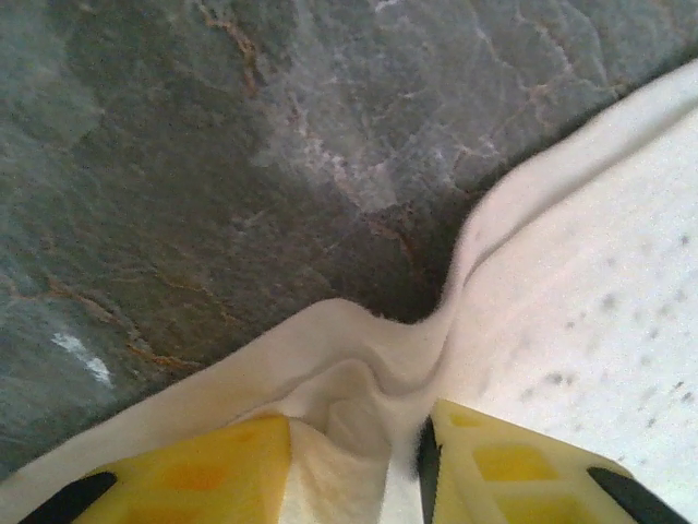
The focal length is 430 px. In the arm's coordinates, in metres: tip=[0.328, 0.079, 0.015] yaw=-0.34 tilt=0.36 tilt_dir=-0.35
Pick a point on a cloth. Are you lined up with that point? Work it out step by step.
Cloth: pixel (561, 332)
Spot straight below the gripper: (349, 421)
Offset right in the image ≈ 0.056 m
Offset up in the image ≈ 0.009 m
Image right, in the arm's axes = (cos(yaw), sin(yaw)) = (cos(-0.34), sin(-0.34)) = (0.943, -0.333)
Image up, in the arm's axes = (-sin(yaw), cos(yaw)) = (0.333, 0.943)
Move = offset right × image right + offset up × image up = 0.056 × (0.943, -0.333) + 0.009 × (0.333, 0.943) = (0.056, -0.010) m
Target = tip + move = (0.328, 0.079) + (0.056, -0.010) = (0.384, 0.069) m
Distance to move = √(0.056² + (-0.010)²) = 0.057 m
Lined up (within 0.02 m)? 0.057 ≥ 0.02, so no
